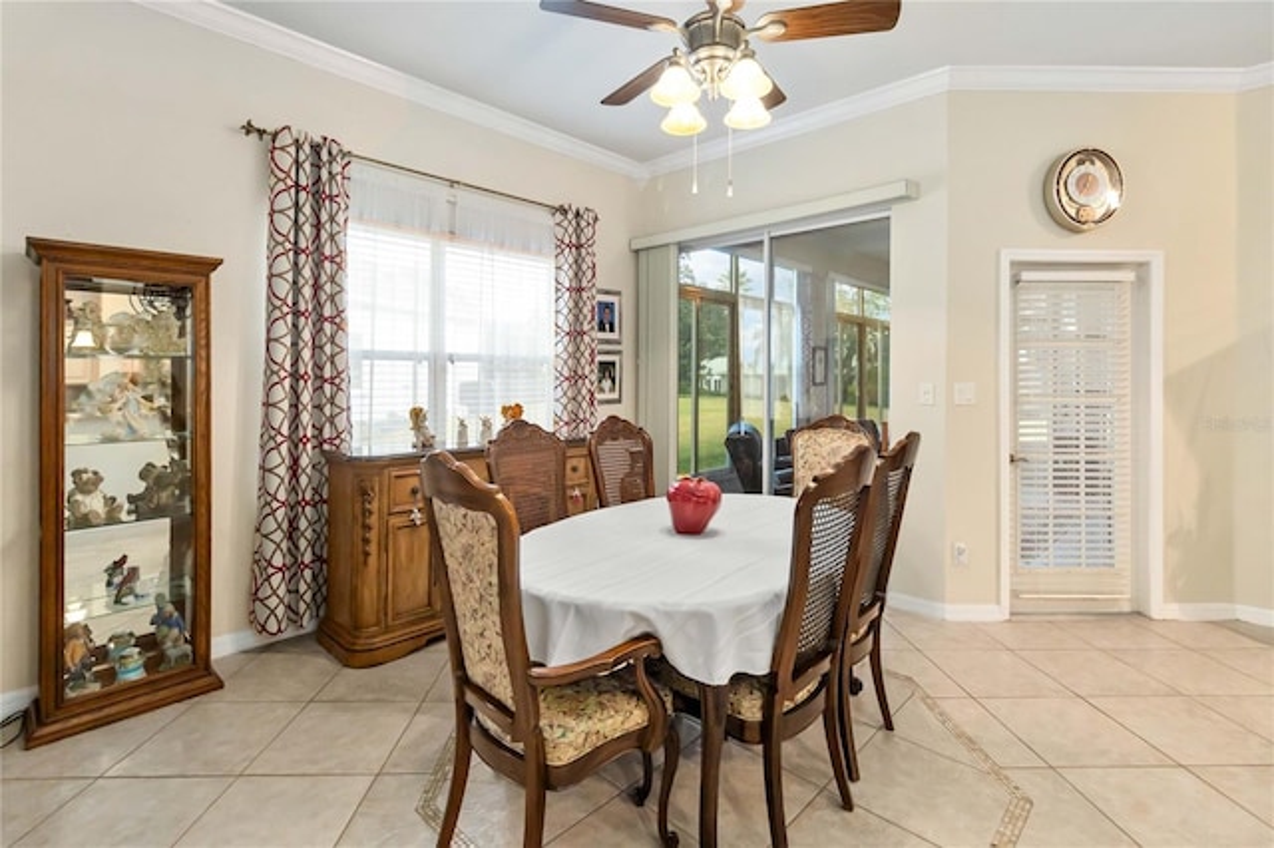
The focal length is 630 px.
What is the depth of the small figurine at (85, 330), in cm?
237.1
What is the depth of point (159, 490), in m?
2.58
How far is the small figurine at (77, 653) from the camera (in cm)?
235.5
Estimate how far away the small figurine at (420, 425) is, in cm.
332.0
